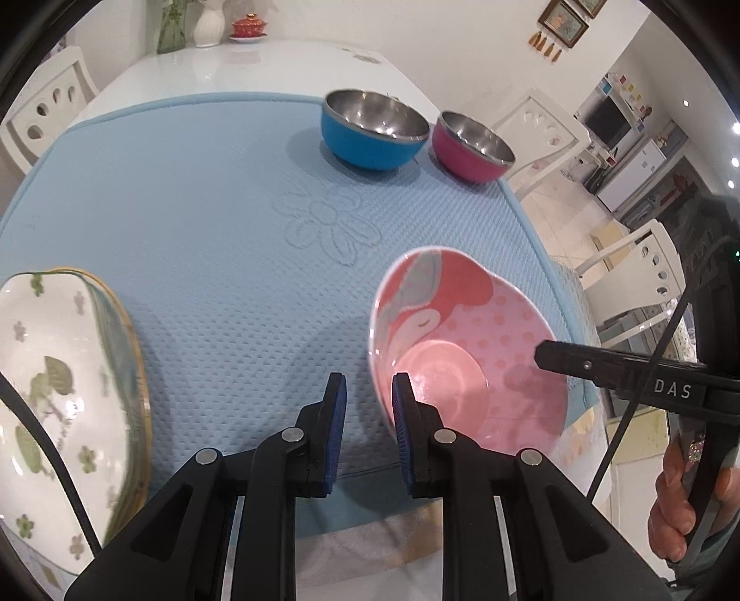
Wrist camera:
[INFO] closer one (pixel (291,144), the blue bowl at (370,138)): the blue bowl at (370,138)
[INFO] farther item, the magenta bowl at (471,153) vs the blue mat at (208,208): the magenta bowl
[INFO] depth to the pink bowl at (462,333): 0.19 metres
[INFO] pixel (608,252) distance from lens: 0.77 metres
